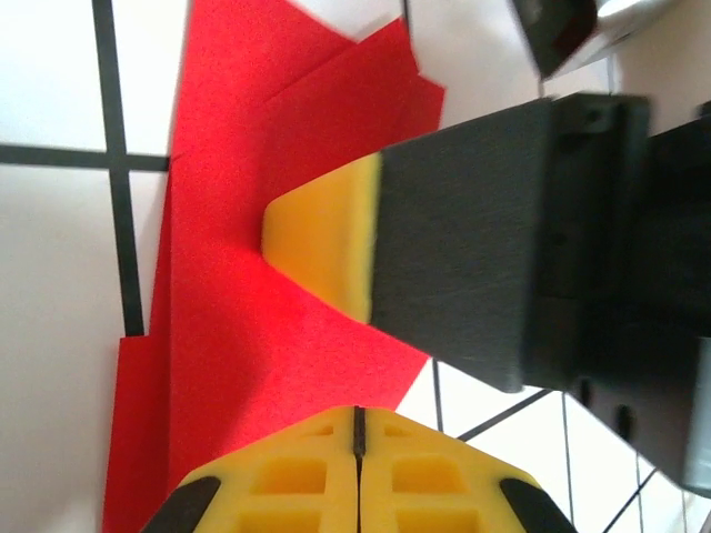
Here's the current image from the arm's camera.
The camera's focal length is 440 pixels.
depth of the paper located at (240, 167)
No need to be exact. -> I'd say 11cm.
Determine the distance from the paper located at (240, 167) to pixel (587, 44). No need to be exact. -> It comes to 10cm.
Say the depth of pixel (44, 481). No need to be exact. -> Estimated at 8cm.
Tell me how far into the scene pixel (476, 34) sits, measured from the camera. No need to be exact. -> It's roughly 19cm from the lens.
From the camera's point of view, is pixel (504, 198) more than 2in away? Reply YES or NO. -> YES.
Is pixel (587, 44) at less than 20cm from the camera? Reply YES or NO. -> YES.
